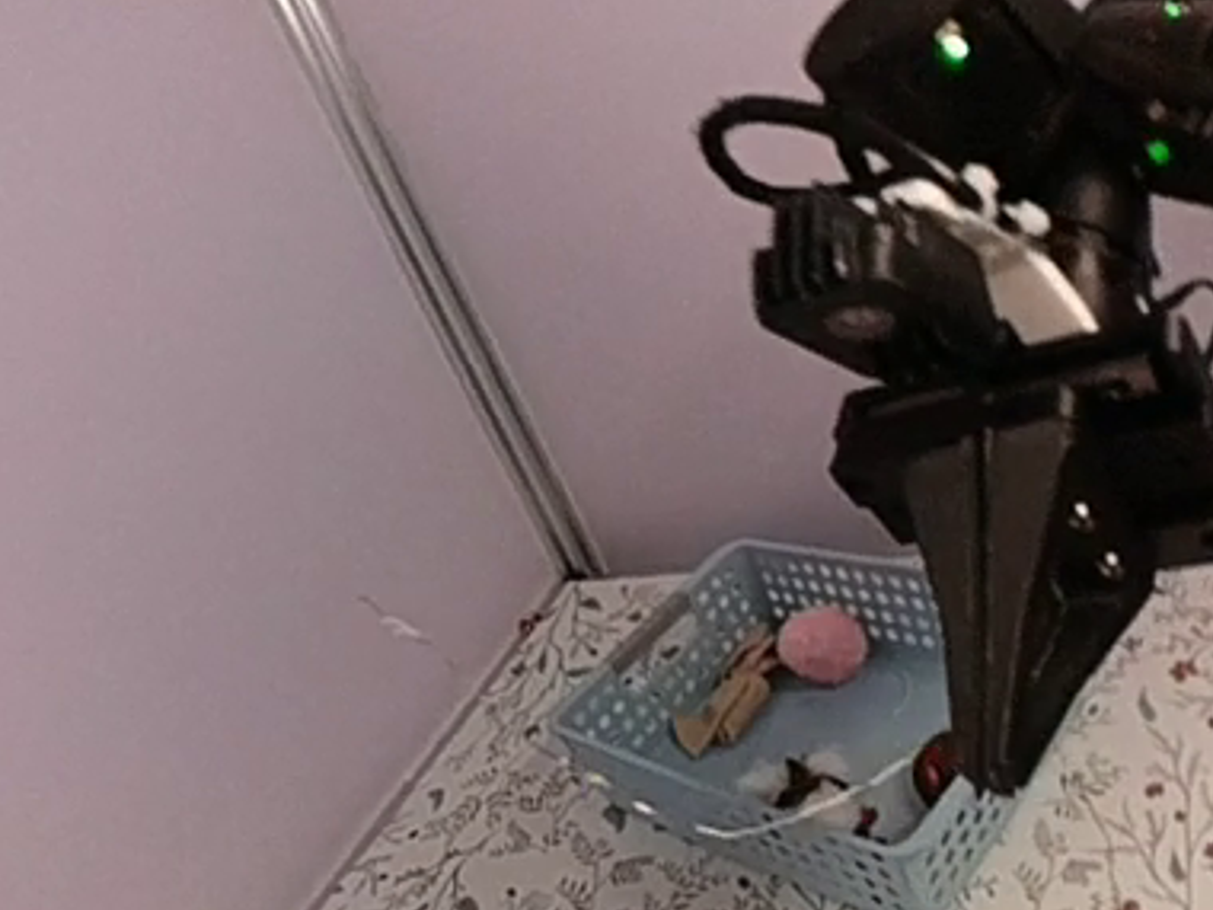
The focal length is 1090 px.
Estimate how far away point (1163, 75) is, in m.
0.26
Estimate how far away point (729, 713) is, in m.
0.73
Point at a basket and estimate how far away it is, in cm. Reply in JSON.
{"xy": [908, 873], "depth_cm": 48.7}
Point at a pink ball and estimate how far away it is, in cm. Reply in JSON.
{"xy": [821, 643], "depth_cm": 71.7}
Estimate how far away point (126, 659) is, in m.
0.69
